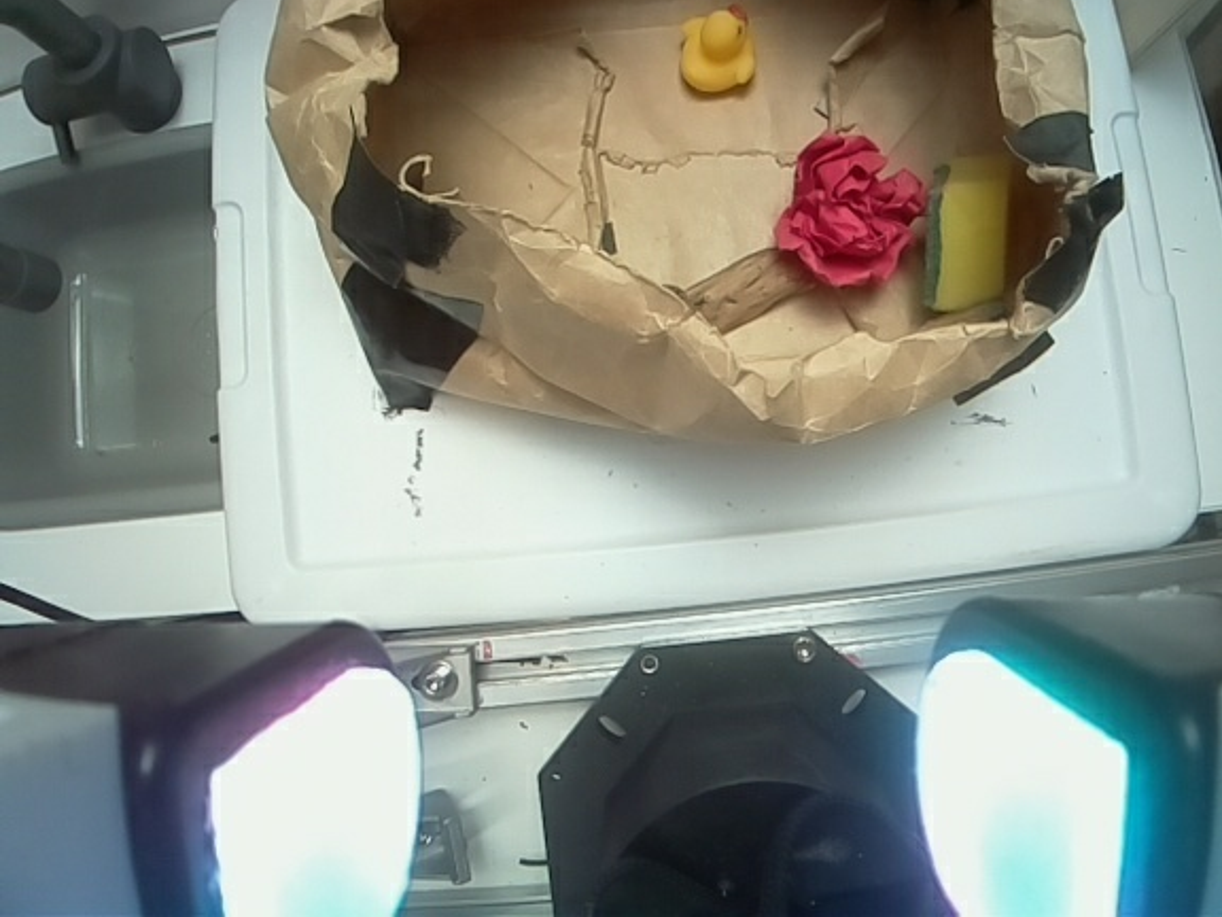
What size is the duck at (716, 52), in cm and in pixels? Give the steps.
Real size: about 3.0 cm
Opposite edges: (708, 15), (724, 89)
Size in the image = sqrt((724 - 708)^2 + (89 - 15)^2) = 76 px
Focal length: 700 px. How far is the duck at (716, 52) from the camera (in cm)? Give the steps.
Distance = focal length * real size / size in the image = 700 * 3.0 / 76 = 27.6 cm
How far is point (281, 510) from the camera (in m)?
0.293
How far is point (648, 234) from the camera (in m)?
0.295
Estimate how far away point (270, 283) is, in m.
0.302
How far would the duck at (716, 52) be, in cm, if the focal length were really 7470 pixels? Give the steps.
Distance = focal length * real size / size in the image = 7470 * 3.0 / 76 = 294.9 cm
